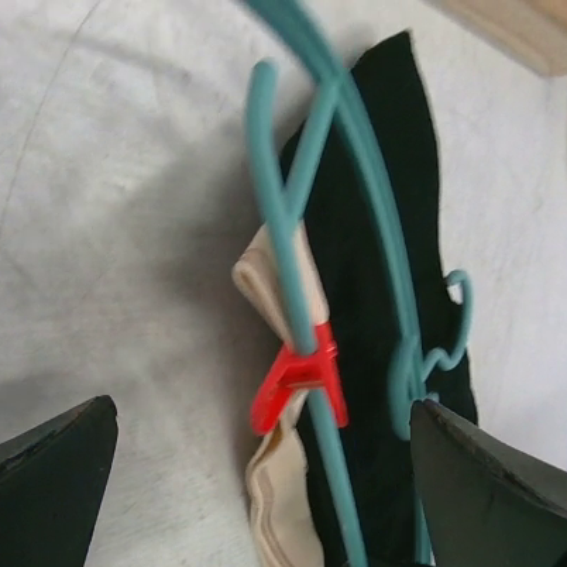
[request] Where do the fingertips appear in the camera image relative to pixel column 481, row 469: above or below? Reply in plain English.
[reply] The fingertips appear above pixel column 481, row 469 in the camera image.
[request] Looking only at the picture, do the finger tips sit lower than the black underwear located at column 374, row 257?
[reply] Yes.
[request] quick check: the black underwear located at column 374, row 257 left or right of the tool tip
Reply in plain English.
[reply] Confirmed: right.
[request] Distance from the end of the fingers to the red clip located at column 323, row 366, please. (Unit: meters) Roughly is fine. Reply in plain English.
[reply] I'd put it at 0.03 m.
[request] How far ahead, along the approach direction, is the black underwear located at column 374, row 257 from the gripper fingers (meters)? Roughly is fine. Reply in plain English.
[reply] Around 0.13 m to go.
